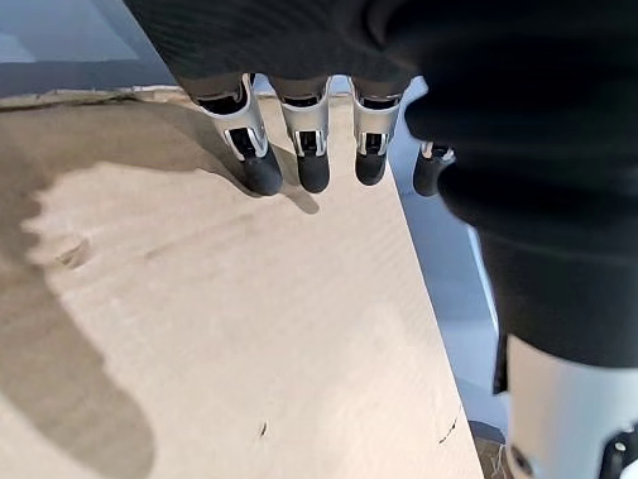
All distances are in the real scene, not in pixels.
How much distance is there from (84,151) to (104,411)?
65 millimetres

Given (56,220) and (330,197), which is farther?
(330,197)

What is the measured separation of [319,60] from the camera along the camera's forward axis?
0.282ft

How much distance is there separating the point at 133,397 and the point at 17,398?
0.025 meters

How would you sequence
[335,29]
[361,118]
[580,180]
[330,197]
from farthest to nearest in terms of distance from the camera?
[330,197] → [361,118] → [335,29] → [580,180]

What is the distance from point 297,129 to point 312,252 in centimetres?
5.7

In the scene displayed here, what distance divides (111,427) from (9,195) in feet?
0.193

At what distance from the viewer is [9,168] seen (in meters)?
0.091

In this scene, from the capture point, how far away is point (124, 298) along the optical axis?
0.347 feet

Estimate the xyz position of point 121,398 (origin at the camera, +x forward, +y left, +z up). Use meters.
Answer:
(0.100, 0.050, -0.041)

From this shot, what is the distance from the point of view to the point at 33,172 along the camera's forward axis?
0.310ft

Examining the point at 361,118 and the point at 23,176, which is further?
the point at 361,118

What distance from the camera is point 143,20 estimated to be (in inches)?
3.23

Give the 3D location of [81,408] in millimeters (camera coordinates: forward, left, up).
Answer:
(93, 56, -40)

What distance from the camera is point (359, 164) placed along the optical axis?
192 millimetres

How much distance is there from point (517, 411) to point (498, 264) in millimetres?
31

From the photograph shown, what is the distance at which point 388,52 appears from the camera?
0.067 m

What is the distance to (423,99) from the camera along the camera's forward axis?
0.210ft

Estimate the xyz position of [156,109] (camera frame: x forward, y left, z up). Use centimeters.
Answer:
(12.7, 5.0, 4.0)

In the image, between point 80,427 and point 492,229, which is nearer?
point 492,229

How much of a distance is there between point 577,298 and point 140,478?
10.9cm

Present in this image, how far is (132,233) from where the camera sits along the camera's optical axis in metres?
0.112

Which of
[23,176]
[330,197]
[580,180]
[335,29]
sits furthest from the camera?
[330,197]
